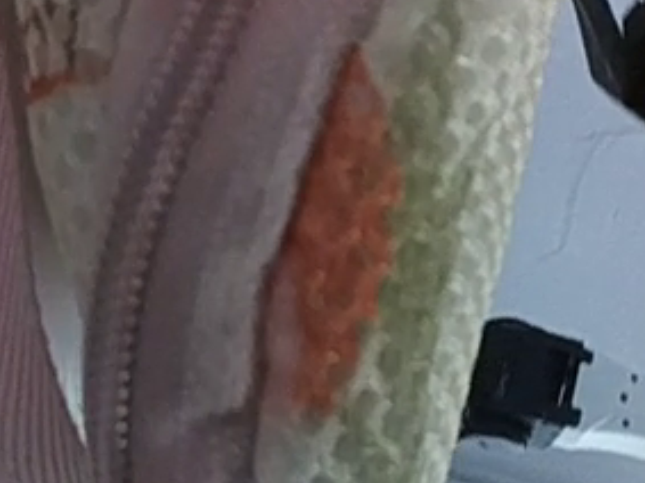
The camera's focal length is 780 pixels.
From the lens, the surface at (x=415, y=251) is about 0.059 m away.
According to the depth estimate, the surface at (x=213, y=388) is 0.059 m from the camera.
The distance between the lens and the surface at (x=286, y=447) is 0.060 m.
